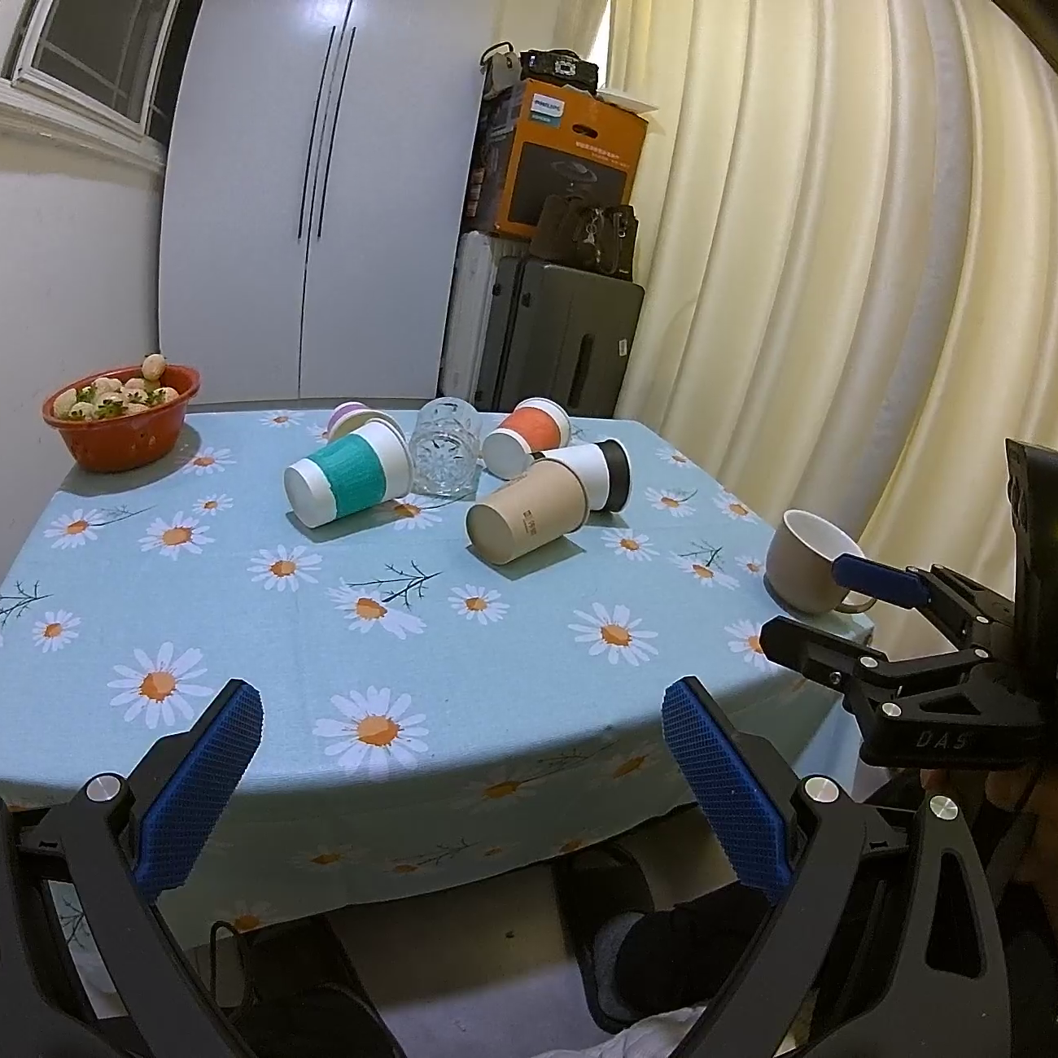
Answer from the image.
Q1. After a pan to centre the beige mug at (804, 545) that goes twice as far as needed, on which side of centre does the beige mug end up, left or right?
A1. left

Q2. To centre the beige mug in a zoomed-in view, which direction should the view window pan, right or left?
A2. right

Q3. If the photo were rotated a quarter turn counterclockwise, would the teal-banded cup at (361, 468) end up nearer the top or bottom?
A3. bottom

